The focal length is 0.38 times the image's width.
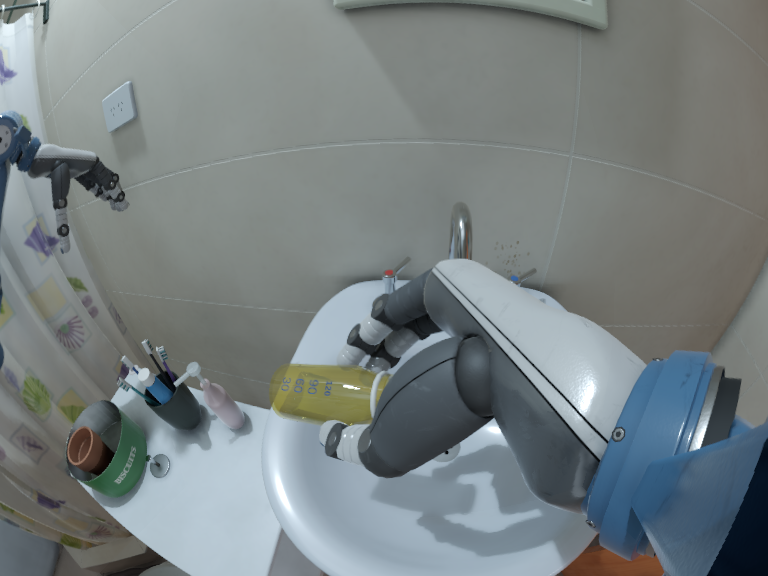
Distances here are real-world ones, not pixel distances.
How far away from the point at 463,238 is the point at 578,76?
0.992ft

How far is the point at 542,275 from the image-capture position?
18.40 inches

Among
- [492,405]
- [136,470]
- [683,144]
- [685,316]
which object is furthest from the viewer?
[685,316]

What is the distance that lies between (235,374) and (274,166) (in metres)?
0.73

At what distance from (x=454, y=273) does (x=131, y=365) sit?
557 millimetres

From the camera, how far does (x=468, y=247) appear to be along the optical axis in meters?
0.28

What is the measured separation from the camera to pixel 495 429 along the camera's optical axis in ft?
1.27

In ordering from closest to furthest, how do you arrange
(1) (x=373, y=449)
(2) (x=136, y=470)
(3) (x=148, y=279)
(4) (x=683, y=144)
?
(1) (x=373, y=449) → (4) (x=683, y=144) → (2) (x=136, y=470) → (3) (x=148, y=279)

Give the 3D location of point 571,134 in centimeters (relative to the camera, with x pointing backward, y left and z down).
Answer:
(-31.6, -26.5, -21.7)

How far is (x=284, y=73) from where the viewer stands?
32.5cm

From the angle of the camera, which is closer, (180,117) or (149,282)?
(180,117)

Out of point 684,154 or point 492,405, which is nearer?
point 492,405

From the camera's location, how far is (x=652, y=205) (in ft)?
1.11

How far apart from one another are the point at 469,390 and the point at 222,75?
1.705 feet

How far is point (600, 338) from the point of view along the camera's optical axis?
6.9 centimetres

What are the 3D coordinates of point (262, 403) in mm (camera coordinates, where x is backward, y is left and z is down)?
(-968, 451, 429)

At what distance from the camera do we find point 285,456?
280 millimetres

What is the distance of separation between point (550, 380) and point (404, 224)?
1.326 ft

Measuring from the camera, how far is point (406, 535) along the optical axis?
25.2cm

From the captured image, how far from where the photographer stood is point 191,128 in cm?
38.5

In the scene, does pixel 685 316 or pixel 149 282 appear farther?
pixel 149 282

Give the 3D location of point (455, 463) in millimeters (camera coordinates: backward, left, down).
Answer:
(-364, -104, 254)

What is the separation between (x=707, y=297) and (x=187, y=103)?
1184mm
